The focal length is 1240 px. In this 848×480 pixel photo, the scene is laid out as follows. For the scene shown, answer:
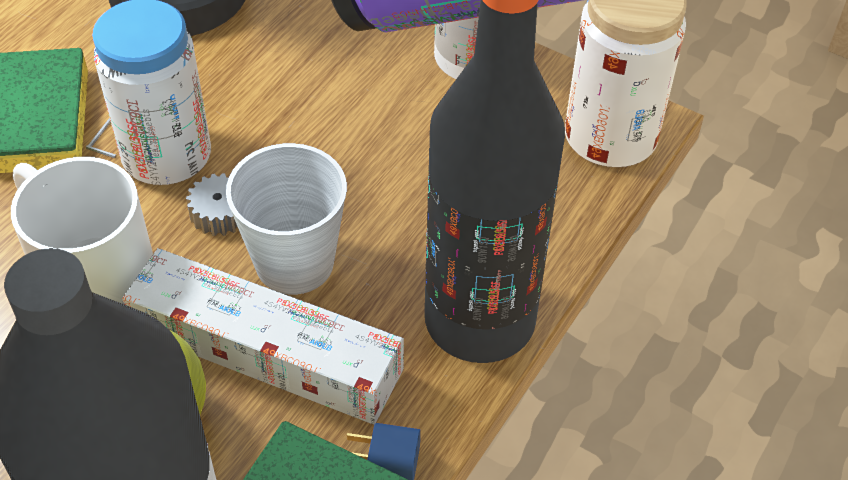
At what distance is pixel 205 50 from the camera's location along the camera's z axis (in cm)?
99.7

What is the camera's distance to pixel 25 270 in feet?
1.557

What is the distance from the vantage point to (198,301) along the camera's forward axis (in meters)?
0.798

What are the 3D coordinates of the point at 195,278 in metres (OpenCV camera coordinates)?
(-0.149, 0.025, 0.809)

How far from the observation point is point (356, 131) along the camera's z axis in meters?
0.945

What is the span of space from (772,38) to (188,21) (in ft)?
5.366

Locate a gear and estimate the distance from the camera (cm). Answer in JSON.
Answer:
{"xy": [211, 206], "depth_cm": 87.4}

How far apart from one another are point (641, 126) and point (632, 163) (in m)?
0.040

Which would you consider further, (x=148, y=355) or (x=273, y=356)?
(x=273, y=356)

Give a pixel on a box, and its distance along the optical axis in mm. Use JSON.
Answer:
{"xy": [271, 335], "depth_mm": 783}

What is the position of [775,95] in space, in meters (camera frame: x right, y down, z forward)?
(0.645, -0.265, 2.274)

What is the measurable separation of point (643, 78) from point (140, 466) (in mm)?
472

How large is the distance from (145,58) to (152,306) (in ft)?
0.531

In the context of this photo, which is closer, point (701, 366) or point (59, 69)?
point (59, 69)

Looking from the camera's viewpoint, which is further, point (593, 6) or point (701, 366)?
point (701, 366)

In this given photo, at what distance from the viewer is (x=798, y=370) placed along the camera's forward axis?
6.263 feet

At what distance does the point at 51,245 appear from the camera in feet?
2.787

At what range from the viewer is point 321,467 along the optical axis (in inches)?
29.11

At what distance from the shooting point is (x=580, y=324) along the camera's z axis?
195.5 centimetres
